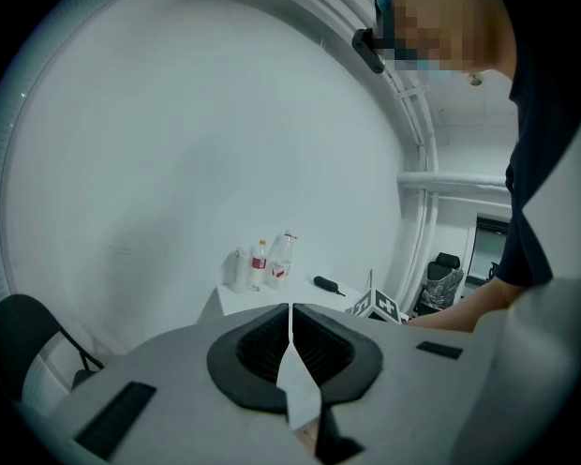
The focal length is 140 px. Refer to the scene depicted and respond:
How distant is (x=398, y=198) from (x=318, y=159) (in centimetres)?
170.8

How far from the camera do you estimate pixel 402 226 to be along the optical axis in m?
1.933

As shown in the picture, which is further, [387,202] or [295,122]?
[387,202]

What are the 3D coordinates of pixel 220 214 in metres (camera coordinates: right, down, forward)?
(-0.298, -0.079, 0.564)

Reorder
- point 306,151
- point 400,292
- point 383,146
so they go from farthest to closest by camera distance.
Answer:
point 400,292 > point 383,146 > point 306,151

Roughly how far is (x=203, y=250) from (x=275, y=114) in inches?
29.43

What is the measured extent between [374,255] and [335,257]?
0.764 m

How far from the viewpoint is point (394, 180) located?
61.55 inches

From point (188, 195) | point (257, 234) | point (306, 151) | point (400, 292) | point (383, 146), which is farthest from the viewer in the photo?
point (400, 292)

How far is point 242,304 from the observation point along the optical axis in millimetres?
516

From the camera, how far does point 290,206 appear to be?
0.755 metres

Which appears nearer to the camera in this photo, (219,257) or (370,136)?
(219,257)

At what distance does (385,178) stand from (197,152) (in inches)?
69.38

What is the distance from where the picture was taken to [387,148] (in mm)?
1365

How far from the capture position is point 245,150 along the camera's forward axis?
1.865 feet

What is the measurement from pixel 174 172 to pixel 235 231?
0.350m

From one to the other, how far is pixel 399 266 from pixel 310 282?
192.4 cm

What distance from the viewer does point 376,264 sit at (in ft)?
5.203

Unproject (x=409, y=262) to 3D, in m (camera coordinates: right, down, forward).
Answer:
(1.718, 0.433, 1.648)

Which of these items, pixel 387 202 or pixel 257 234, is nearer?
pixel 257 234

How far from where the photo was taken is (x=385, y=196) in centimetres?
144.7

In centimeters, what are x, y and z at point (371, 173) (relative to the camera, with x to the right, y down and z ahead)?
(77.6, -56.5, 119.3)

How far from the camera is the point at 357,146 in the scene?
101.3cm
